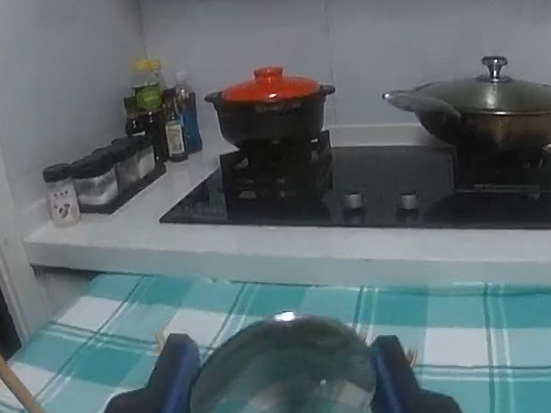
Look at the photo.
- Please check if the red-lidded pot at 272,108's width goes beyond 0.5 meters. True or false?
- false
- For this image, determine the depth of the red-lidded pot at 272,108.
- 0.925 meters
